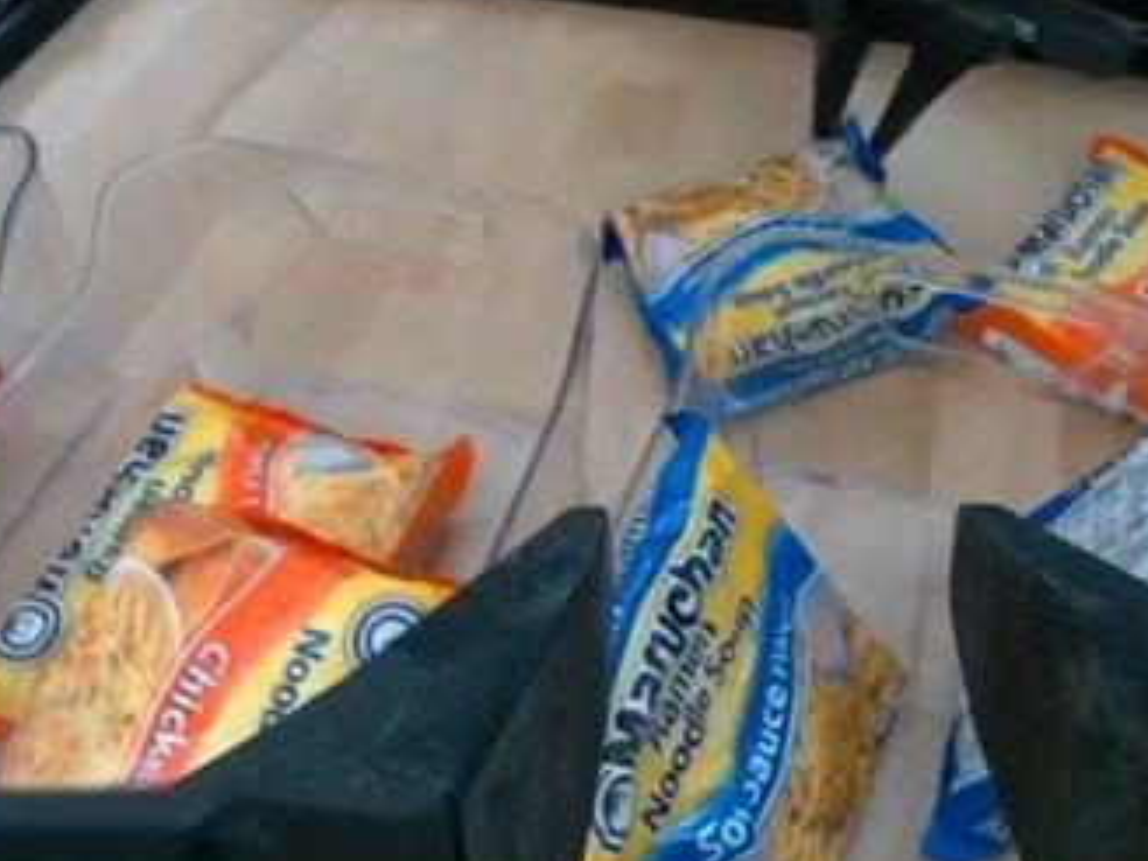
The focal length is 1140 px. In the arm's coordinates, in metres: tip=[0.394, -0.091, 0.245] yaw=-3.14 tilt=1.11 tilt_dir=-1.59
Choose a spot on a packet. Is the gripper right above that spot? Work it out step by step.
Packet: pixel (785, 299)
Going straight down, the gripper lands: below the picture
Offset right in the picture ≈ 0.027 m
Offset up in the picture ≈ 0.219 m
Picture right, in the arm's axes = (cos(yaw), sin(yaw)) = (cos(-3.14), sin(-3.14)) = (-1.000, -0.002)
Picture up, in the arm's axes = (-sin(yaw), cos(yaw)) = (0.002, -1.000)
Move = offset right · picture right + offset up · picture up = 0.027 · (-1.000, -0.002) + 0.219 · (0.002, -1.000) = (-0.027, -0.219) m
Target = tip + move = (0.394, -0.091) + (-0.027, -0.219) = (0.367, -0.310) m
Distance to move = √((-0.027)² + (-0.219)²) = 0.221 m
Lined up (within 0.02 m)? 0.221 ≥ 0.02, so no
